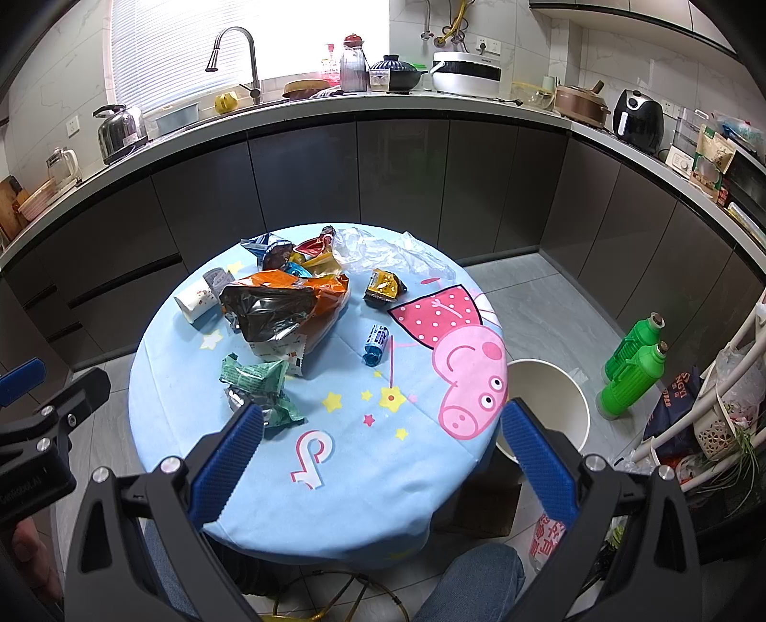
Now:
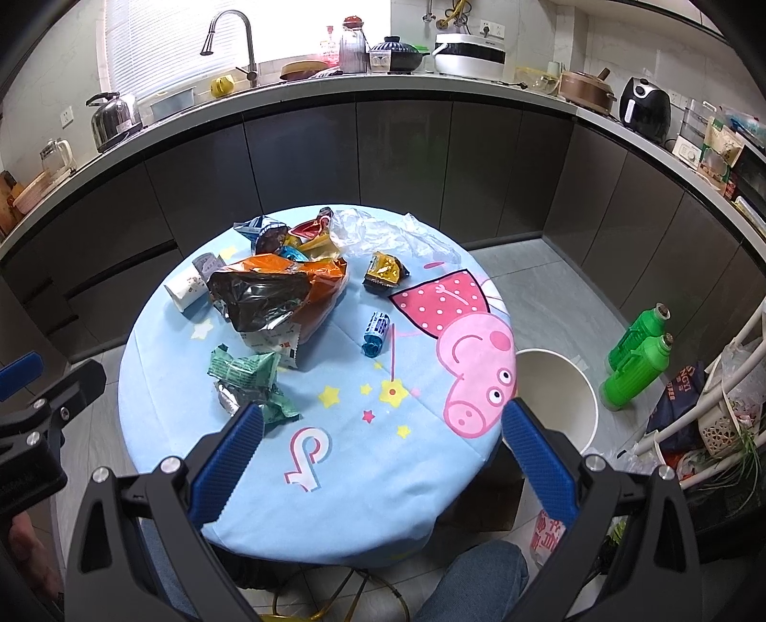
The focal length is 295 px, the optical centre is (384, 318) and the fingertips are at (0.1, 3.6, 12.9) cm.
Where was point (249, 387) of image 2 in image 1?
[258, 392]
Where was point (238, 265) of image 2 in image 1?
[247, 280]
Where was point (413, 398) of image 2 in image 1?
[410, 403]
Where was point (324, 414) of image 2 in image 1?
[327, 418]
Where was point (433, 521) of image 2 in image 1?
[430, 517]
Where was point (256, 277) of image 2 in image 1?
[265, 292]
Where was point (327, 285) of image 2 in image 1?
[331, 300]
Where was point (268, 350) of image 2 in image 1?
[276, 359]
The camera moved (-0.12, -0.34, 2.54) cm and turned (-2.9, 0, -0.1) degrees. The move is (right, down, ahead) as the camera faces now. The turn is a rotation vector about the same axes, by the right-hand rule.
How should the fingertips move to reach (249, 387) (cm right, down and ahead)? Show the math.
Same point in image 1: (258, 392)
Lens distortion: too large to triangulate
Estimated depth ≈ 25.4 cm
Right of the camera ≈ -12.8 cm
Down from the camera ≈ 6.5 cm
From the fingertips = (right, down, depth) − fingertips = (-12.8, 6.5, 25.4) − (0.1, 3.6, 12.9) = (-12.9, 2.9, 12.5) cm
Would the fingertips close on that exact spot? no
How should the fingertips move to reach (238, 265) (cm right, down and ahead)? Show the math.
Same point in image 1: (247, 280)
Lens distortion: too large to triangulate
Estimated depth ≈ 26.2 cm
Right of the camera ≈ -14.4 cm
Down from the camera ≈ -5.3 cm
From the fingertips = (right, down, depth) − fingertips = (-14.4, -5.3, 26.2) − (0.1, 3.6, 12.9) = (-14.5, -8.9, 13.3) cm
Would the fingertips close on that exact spot? no
